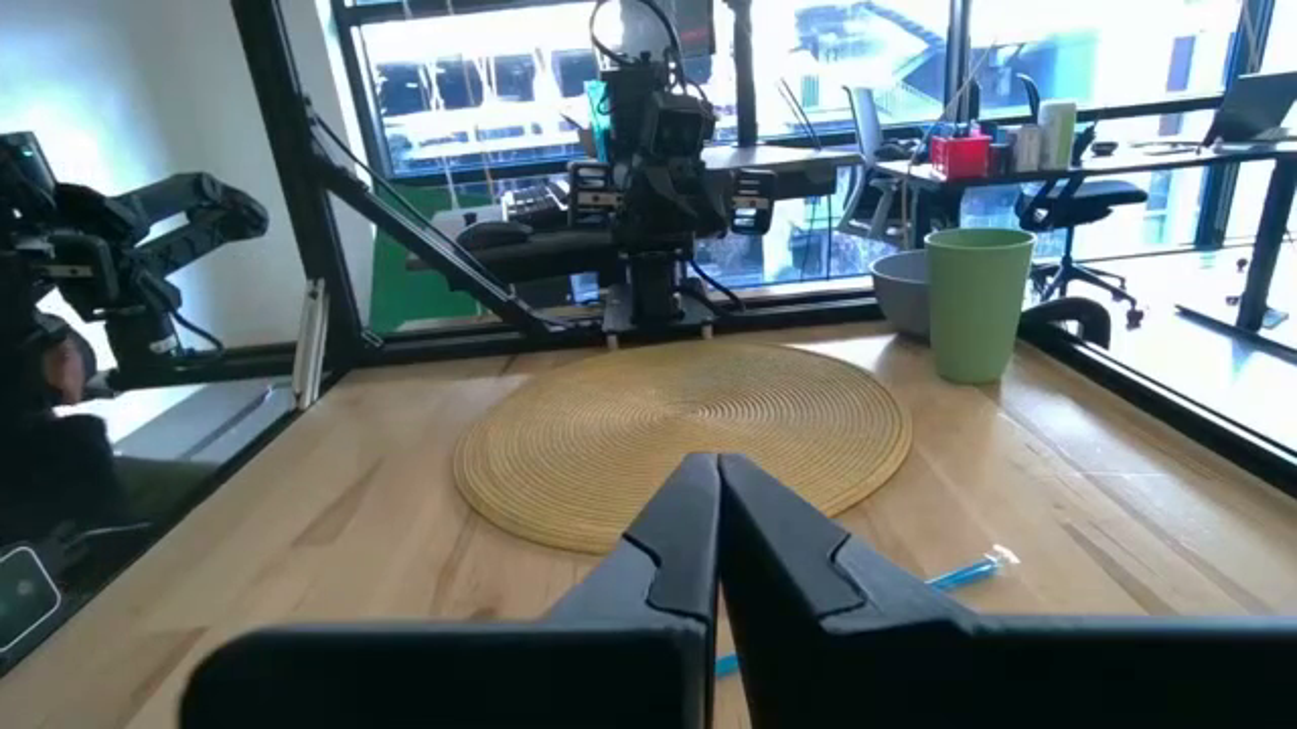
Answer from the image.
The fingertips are 7.4 inches off the table.
